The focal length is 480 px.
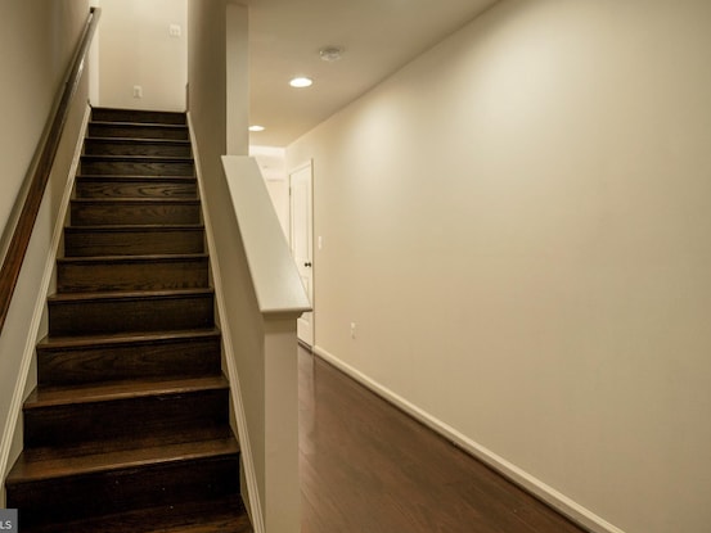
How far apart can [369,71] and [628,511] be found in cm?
291

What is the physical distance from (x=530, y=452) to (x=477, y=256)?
102 centimetres

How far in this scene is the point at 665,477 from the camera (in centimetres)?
175

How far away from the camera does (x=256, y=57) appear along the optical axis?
304cm

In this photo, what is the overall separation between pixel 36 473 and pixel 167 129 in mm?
3042

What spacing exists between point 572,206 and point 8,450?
7.76ft

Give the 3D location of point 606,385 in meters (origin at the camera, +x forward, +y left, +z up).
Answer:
(1.96, -0.99, -0.47)

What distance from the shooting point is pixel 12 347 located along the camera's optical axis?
178 cm

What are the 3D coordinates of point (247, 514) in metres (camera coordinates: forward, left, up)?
(1.74, 0.39, -0.89)

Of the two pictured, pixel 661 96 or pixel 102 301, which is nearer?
pixel 661 96

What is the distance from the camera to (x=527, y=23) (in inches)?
90.1

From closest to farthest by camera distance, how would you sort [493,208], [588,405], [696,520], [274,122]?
[696,520] → [588,405] → [493,208] → [274,122]

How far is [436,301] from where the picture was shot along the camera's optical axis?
308 centimetres

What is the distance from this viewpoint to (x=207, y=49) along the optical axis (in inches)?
117

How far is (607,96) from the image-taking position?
191 cm

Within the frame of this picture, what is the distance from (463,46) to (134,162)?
93.0 inches

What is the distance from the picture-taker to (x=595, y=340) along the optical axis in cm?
200

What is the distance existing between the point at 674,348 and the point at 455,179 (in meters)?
1.49

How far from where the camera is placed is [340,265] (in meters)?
4.62

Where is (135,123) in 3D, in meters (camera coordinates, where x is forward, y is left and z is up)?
(3.97, 1.83, 1.19)

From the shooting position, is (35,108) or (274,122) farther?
(274,122)

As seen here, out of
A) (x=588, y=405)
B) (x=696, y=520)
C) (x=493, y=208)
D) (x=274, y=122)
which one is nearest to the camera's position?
(x=696, y=520)

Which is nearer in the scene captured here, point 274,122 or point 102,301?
point 102,301
